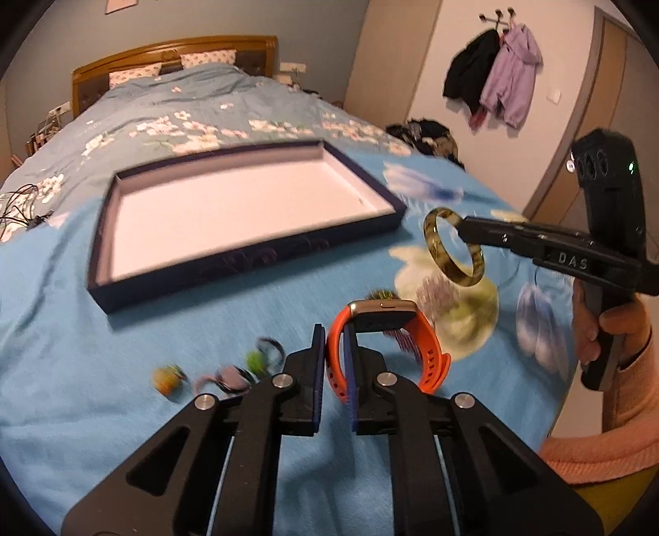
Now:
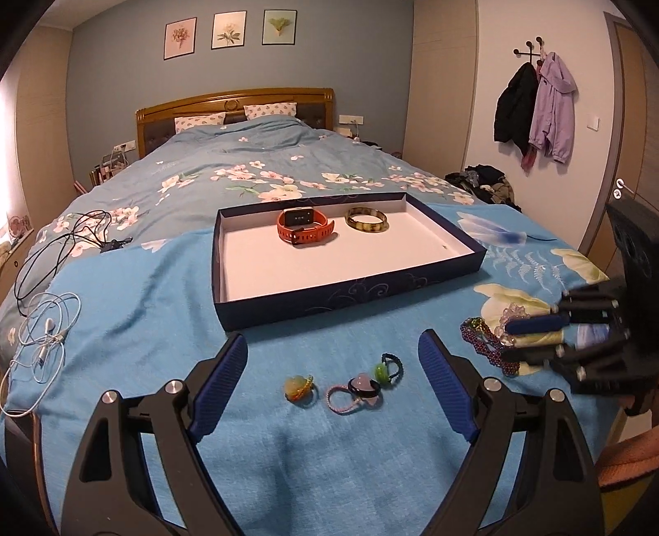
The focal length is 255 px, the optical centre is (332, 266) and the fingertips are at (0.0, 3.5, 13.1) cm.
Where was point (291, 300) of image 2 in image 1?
[160, 278]
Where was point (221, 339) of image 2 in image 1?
[102, 323]
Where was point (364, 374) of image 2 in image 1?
[231, 365]
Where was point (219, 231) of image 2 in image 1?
[112, 197]
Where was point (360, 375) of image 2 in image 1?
[228, 365]
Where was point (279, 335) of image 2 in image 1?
[156, 314]
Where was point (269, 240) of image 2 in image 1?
[169, 201]
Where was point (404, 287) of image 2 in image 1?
[299, 251]
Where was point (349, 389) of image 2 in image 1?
[218, 380]
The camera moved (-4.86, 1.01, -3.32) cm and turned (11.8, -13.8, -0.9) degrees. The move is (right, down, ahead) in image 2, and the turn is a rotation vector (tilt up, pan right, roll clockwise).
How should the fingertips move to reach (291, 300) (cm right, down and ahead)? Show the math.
In image 1: (160, 278)
Lens distortion: too large to triangulate
Depth by eye ≈ 19.8 cm
Right of the camera = (x − centre x) × depth / focal length = (291 − 332) × 19.8 / 255 = -3.2 cm
Down from the camera = (y − centre y) × depth / focal length = (300 − 266) × 19.8 / 255 = 2.6 cm
From the fingertips = (right, down, depth) − fingertips = (-3.2, 2.6, 19.8) − (0.0, 3.5, 13.1) = (-3.2, -0.9, 6.7) cm
Would the fingertips close on that exact spot? no
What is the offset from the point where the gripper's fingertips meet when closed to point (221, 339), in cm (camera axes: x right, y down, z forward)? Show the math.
In image 1: (102, 323)
Lens distortion: too large to triangulate
Depth by eye ≈ 18.5 cm
Right of the camera ≈ -8.9 cm
Down from the camera ≈ 5.9 cm
From the fingertips = (right, down, depth) − fingertips = (-8.9, 5.9, 18.5) − (0.0, 3.5, 13.1) = (-8.9, 2.4, 5.4) cm
Would the fingertips close on that exact spot? no
